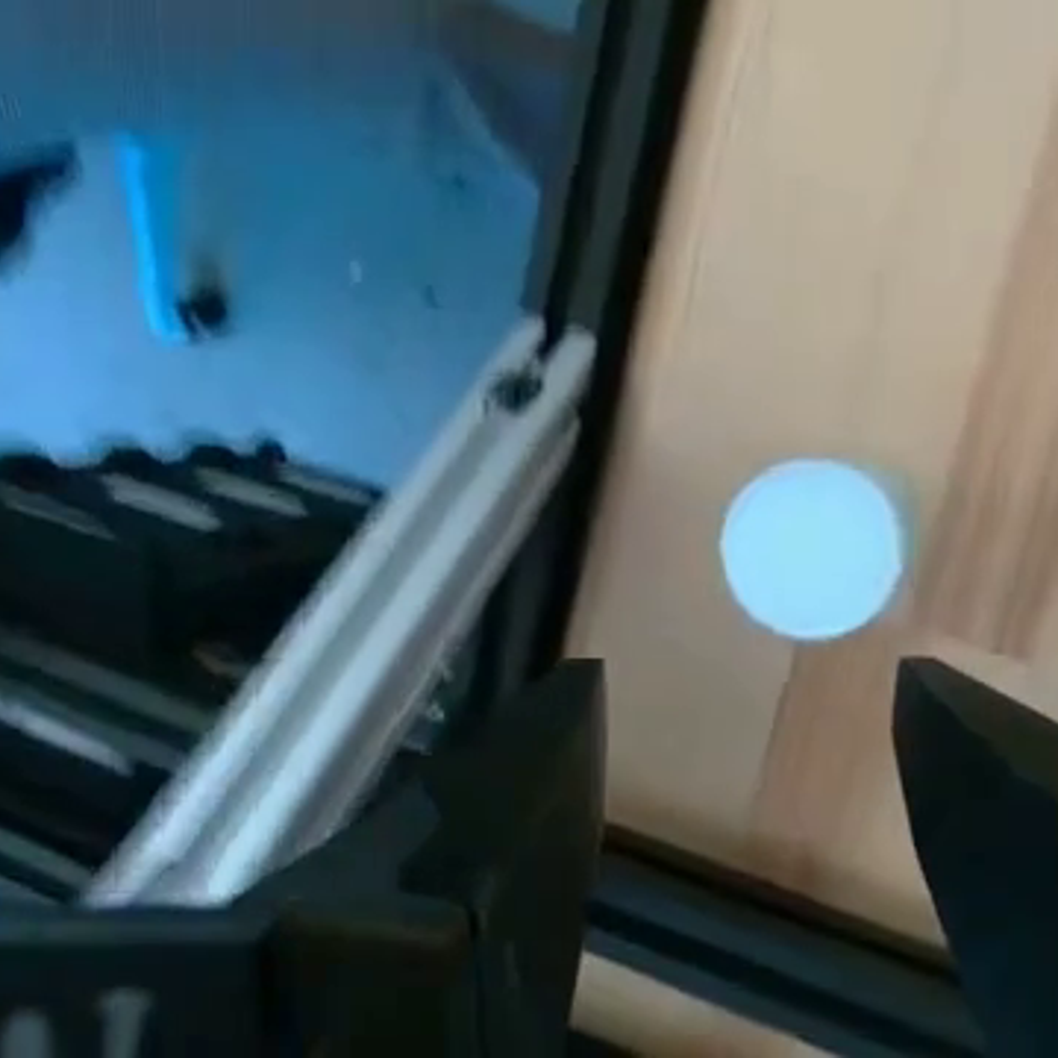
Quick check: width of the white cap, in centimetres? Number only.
3
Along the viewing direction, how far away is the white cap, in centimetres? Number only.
14
